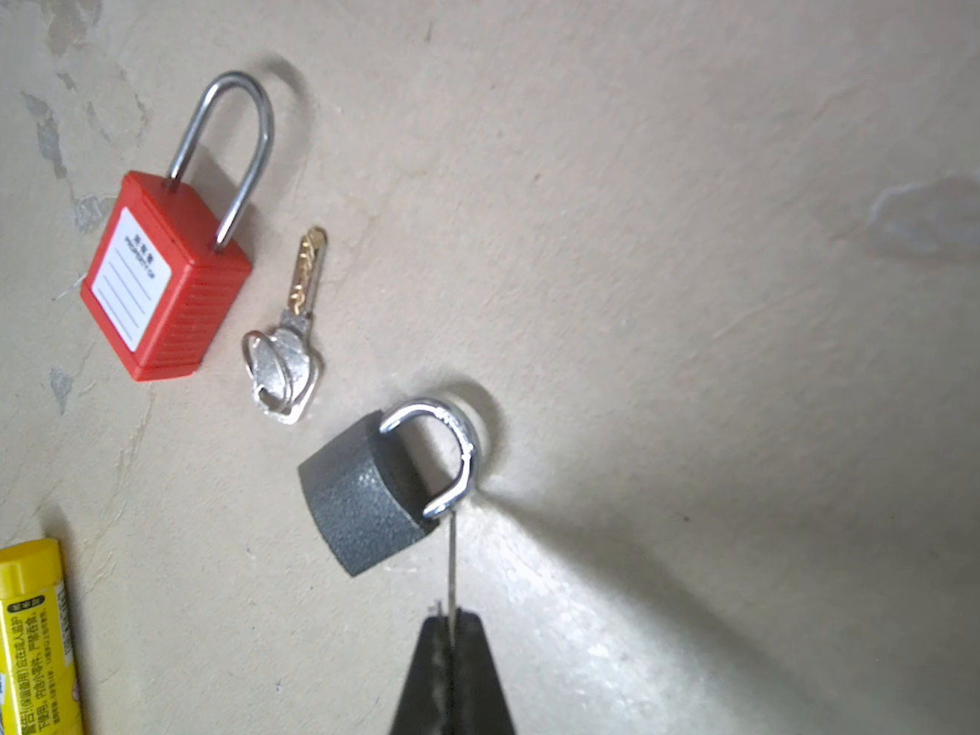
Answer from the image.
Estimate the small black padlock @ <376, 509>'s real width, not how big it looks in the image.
3.1 cm.
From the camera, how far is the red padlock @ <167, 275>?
14.0 cm.
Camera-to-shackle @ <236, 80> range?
13.3 cm.
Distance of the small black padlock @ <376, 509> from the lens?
12.3 cm.
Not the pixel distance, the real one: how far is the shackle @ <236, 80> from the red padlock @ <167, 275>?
5.3 cm.
